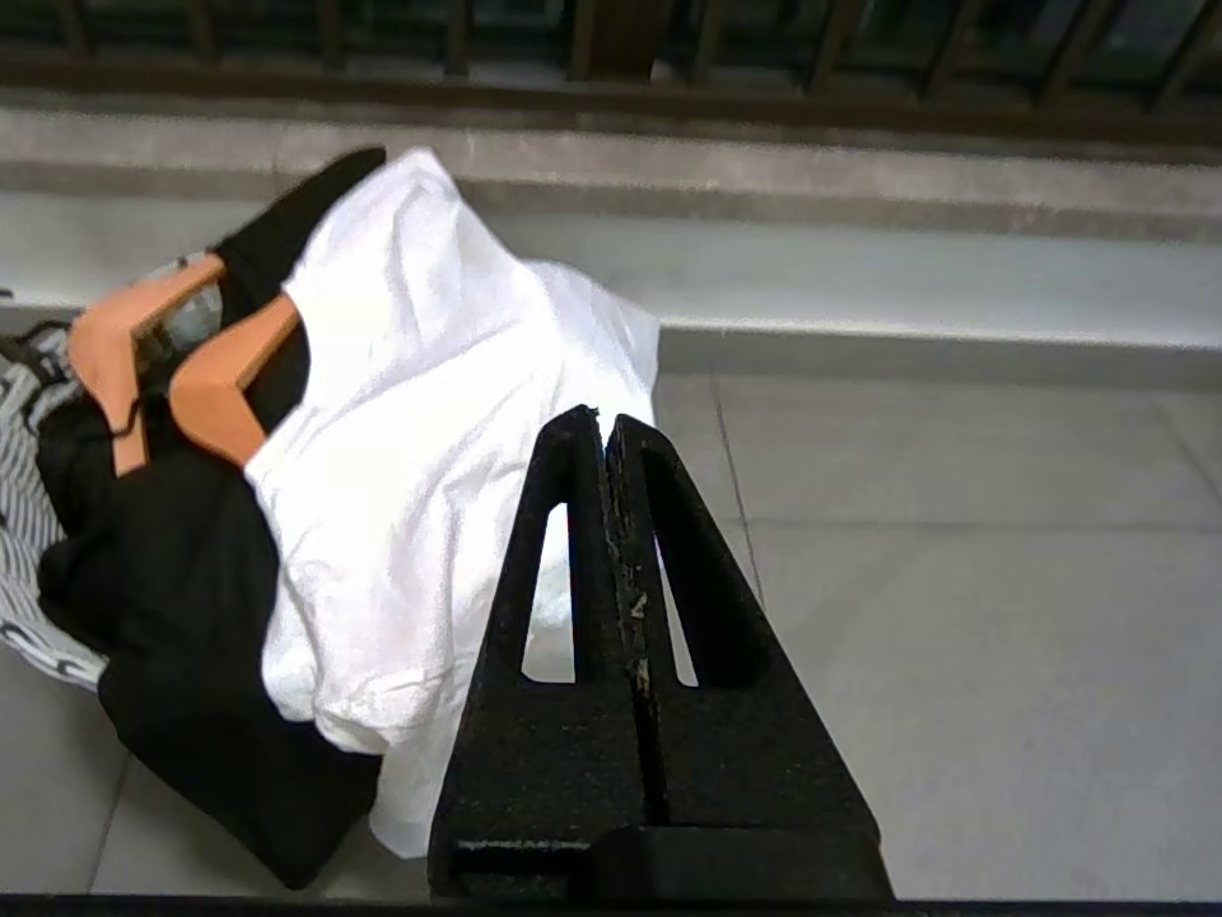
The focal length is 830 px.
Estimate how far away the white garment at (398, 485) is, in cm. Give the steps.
Physical span: about 30.0 cm
Edges: (281, 710), (517, 260)
Span in pixels = sqrt((517 - 281)^2 + (710 - 260)^2) = 508 px
Depth = focal length * physical span / span in pixels = 830 * 30.0 / 508 = 49.0 cm
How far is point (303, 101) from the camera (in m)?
0.85
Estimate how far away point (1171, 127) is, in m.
0.88
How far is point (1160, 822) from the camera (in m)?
0.73
